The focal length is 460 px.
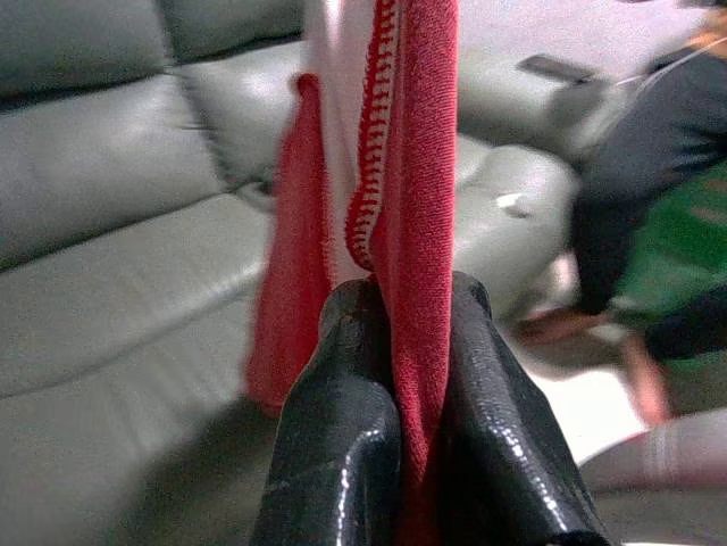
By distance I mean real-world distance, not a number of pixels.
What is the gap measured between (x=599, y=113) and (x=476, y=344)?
1154 millimetres

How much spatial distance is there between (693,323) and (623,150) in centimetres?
39.3

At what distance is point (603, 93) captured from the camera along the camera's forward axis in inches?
40.99

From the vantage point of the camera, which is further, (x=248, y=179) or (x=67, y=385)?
(x=248, y=179)

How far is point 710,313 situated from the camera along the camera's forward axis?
2.991ft

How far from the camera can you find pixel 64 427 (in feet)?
1.580

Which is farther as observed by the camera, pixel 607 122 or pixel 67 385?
pixel 607 122

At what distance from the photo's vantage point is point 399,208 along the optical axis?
61mm

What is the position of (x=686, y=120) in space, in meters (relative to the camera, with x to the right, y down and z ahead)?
(0.613, -0.287, 0.869)

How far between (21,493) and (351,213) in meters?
0.520

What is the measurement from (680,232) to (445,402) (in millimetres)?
1238

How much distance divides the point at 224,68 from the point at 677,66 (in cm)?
89.4

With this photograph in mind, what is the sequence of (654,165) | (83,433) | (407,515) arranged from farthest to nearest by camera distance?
1. (654,165)
2. (83,433)
3. (407,515)

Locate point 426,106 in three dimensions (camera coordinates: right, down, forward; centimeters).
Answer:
(0.8, -2.1, 6.0)

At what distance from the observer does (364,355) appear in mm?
63

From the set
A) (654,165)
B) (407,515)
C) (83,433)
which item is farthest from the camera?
(654,165)

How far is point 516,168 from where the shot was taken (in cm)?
94.8

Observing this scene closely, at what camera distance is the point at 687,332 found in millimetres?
967

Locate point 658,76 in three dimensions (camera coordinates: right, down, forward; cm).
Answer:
(58.7, -38.9, 91.5)

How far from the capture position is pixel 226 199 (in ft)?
2.827

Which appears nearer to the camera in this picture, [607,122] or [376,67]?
[376,67]

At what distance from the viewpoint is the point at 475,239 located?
79.8 cm

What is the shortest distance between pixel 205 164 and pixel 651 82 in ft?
2.983
